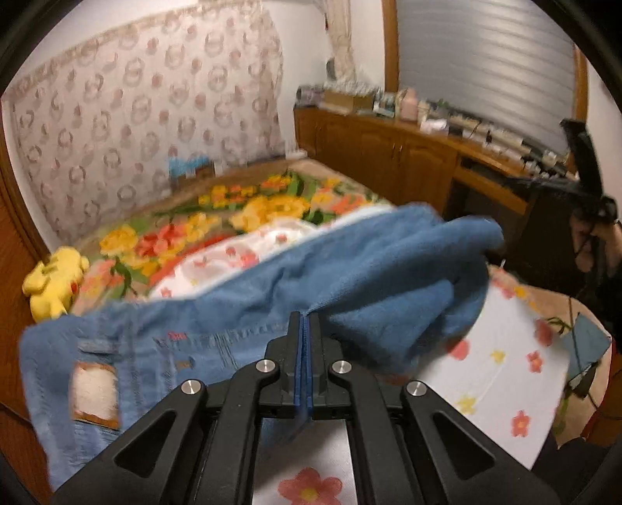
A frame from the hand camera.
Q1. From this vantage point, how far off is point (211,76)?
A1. About 1.29 m from the camera.

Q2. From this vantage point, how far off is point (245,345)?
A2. About 0.21 m from the camera.

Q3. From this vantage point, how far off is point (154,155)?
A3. About 1.41 m from the camera.

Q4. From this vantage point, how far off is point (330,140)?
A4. About 1.70 m from the camera.

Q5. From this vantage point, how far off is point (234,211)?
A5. About 0.95 m from the camera.

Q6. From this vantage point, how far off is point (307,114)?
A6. About 1.74 m from the camera.

